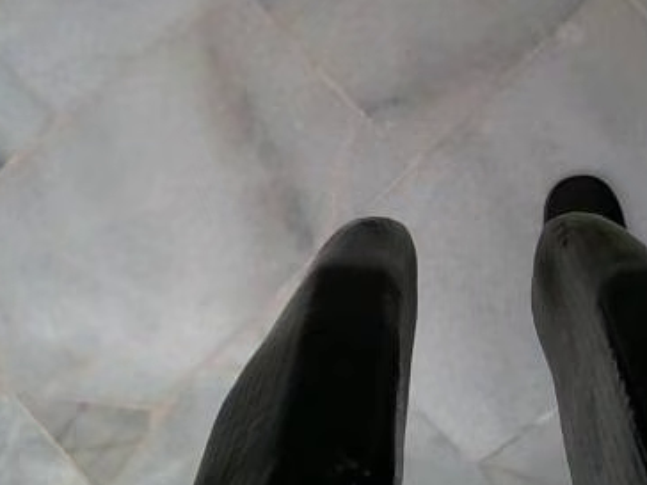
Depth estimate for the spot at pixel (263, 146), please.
Somewhere near 68.7 centimetres.
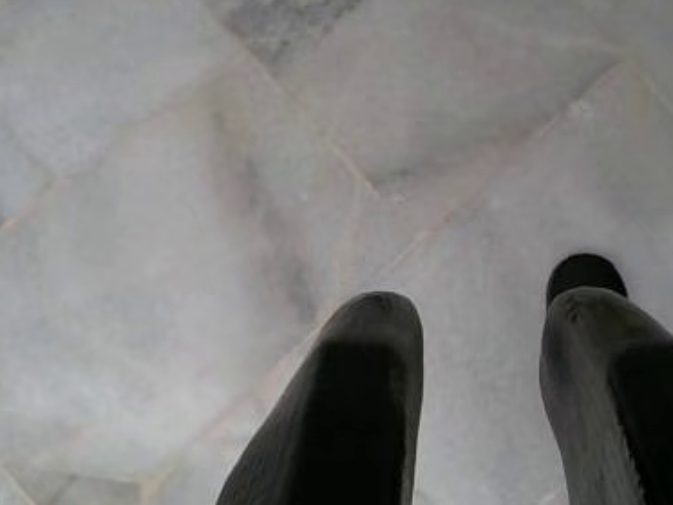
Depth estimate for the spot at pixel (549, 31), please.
Somewhere near 62.7 centimetres.
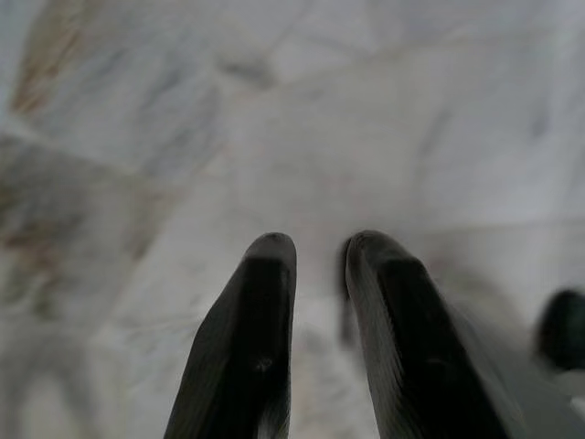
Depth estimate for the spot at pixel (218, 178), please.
Somewhere near 67.3 centimetres.
